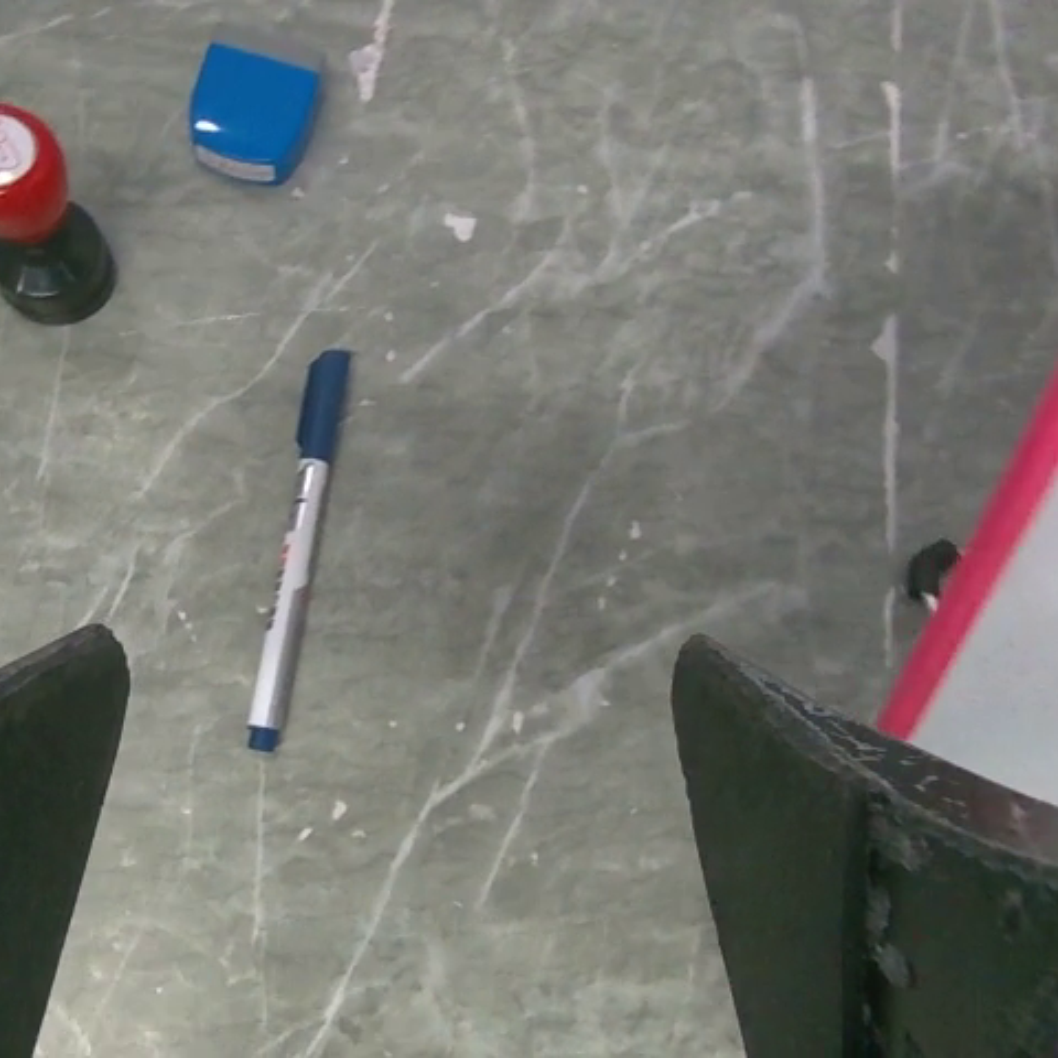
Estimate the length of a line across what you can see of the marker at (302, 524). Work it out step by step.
Actual span ≈ 14.0 cm
Edge pixels: (265, 750), (331, 352)
Span in the image = √((331 − 265)² + (750 − 352)²) = 403 px
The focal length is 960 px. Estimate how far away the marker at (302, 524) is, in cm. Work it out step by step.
Depth = focal length × actual span / span in the image = 960 × 14.0 / 403 = 33.3 cm
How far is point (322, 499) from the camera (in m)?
0.336
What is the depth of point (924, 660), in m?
0.178
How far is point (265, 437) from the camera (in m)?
0.341
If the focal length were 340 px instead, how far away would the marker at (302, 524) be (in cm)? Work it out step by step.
Depth = focal length × actual span / span in the image = 340 × 14.0 / 403 = 11.8 cm
